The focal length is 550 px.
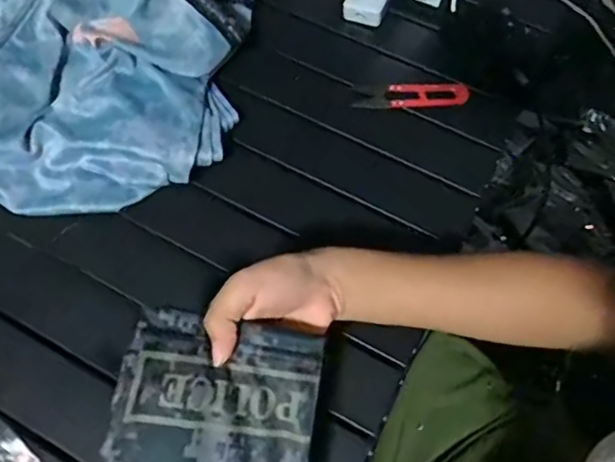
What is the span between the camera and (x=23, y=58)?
48.6 centimetres

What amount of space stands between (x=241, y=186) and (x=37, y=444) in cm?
25.7

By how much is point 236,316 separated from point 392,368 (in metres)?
0.165

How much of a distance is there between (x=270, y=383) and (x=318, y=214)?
18.5 cm

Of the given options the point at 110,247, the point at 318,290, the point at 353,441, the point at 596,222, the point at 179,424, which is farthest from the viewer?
the point at 596,222

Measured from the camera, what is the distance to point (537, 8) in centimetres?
100.3

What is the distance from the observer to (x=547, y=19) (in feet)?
3.267

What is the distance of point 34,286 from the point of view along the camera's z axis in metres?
0.471

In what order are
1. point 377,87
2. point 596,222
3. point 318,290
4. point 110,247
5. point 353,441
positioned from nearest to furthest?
point 318,290 → point 353,441 → point 110,247 → point 377,87 → point 596,222

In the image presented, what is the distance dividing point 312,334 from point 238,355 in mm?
49

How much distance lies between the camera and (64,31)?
0.511 meters

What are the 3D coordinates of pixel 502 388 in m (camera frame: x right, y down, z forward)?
(0.184, 0.148, 0.531)

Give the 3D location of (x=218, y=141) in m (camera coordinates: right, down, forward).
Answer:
(-0.081, -0.082, 0.501)

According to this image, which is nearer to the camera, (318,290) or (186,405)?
(186,405)

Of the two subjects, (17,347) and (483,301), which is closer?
(483,301)

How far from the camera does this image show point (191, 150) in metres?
0.481

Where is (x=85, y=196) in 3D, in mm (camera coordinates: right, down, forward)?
(-193, -30, 484)

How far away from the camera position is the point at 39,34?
498 mm

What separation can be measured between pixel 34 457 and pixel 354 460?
23.4cm

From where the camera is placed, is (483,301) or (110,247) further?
(110,247)

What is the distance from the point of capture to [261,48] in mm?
572

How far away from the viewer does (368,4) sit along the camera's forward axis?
581mm

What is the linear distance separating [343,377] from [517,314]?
0.141m
